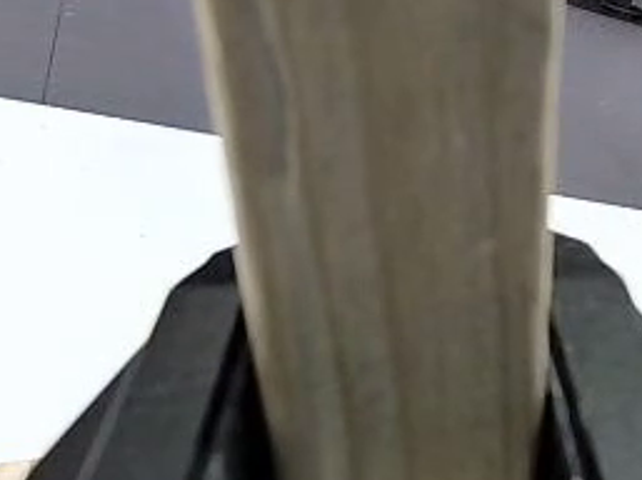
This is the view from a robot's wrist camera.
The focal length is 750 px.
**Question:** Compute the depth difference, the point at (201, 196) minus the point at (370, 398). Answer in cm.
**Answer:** 41.1

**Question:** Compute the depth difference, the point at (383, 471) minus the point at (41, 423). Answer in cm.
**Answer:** -25.2

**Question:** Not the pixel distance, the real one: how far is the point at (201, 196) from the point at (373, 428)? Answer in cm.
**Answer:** 41.9

